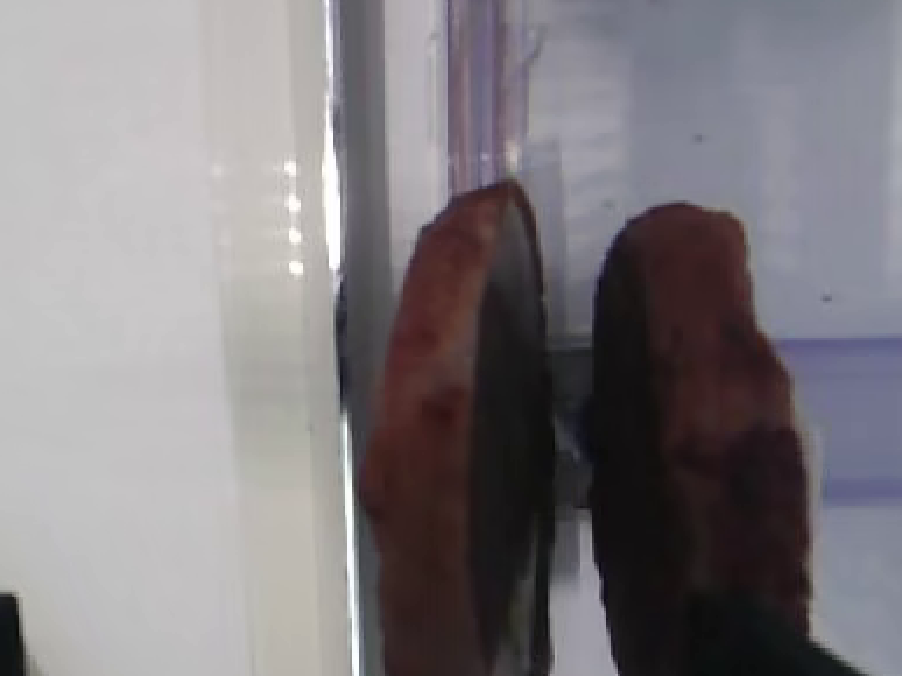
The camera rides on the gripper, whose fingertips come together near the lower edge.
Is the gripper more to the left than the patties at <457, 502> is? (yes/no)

yes

